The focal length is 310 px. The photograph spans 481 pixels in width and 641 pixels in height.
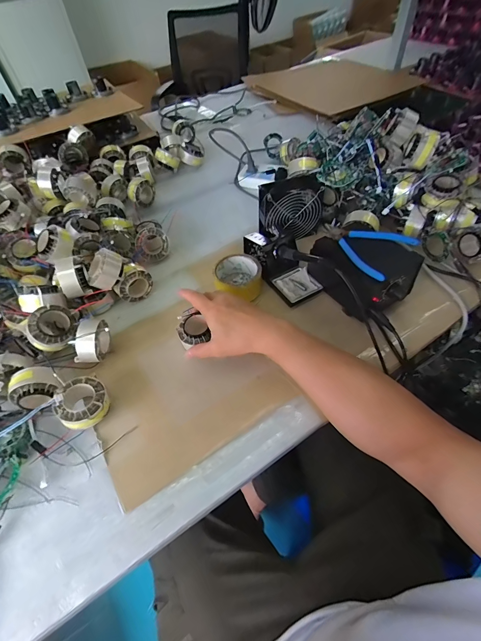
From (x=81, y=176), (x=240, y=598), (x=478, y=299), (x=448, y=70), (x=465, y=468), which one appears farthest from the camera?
(x=448, y=70)

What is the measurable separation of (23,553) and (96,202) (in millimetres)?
657

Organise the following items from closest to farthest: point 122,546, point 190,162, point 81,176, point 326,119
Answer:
point 122,546 < point 81,176 < point 190,162 < point 326,119

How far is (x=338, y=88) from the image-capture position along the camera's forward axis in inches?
42.44

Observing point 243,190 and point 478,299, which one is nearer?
point 478,299

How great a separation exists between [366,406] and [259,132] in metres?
0.959

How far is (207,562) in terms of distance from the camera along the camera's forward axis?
443 millimetres

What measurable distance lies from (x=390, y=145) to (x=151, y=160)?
617 millimetres

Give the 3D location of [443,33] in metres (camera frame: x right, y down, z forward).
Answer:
(0.926, -1.307, 1.424)

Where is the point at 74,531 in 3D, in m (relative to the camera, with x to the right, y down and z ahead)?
(-0.196, 0.249, 0.369)

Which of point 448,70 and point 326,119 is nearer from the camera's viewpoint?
point 326,119

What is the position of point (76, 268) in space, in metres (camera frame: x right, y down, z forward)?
(-0.270, -0.085, 0.515)

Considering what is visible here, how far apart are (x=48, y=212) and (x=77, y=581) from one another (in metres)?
0.703

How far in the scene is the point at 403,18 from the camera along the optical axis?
3.540 feet

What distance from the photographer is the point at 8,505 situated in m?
0.387

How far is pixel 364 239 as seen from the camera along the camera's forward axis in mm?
520

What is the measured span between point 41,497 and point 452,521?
0.470 m

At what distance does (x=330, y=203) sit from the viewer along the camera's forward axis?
0.652m

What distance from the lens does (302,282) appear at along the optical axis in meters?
0.564

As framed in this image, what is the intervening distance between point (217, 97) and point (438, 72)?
852 mm

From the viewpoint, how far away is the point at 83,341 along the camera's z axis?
463mm

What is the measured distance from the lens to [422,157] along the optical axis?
0.569 meters

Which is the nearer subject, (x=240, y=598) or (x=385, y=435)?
(x=385, y=435)
